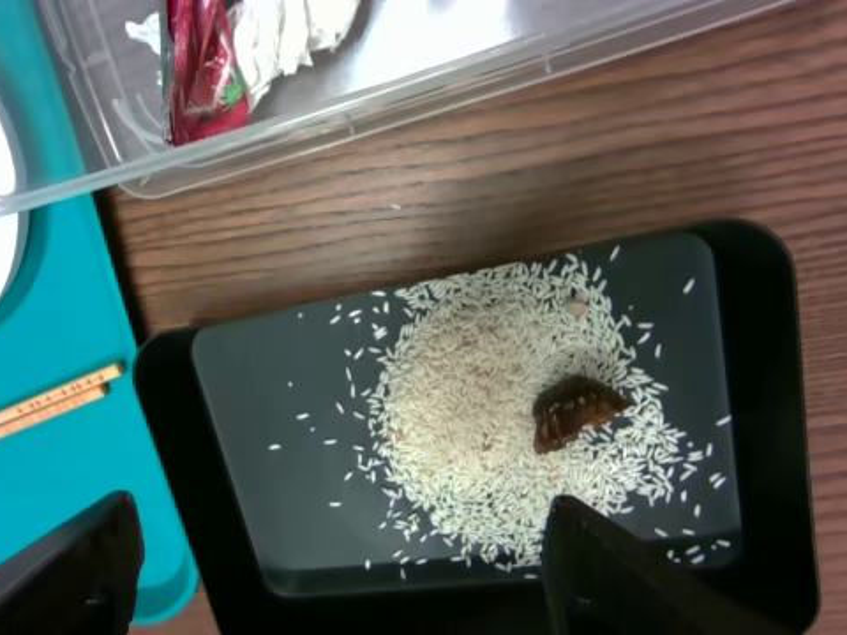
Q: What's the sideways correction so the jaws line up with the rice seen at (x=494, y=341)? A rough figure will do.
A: Measured left/right from the fingertips, the rice seen at (x=494, y=341) sits 7 centimetres to the right.
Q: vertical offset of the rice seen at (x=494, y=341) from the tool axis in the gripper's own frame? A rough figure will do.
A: In the gripper frame, the vertical correction needed to align with the rice seen at (x=494, y=341) is 5 centimetres down.
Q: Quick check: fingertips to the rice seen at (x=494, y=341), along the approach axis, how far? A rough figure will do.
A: The rice seen at (x=494, y=341) lies ahead of the gripper tips, along the gripper axis, by 17 centimetres.
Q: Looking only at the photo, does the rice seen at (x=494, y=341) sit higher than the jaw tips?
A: Yes.
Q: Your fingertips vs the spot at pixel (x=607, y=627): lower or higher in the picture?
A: The fingertips are higher in the picture.
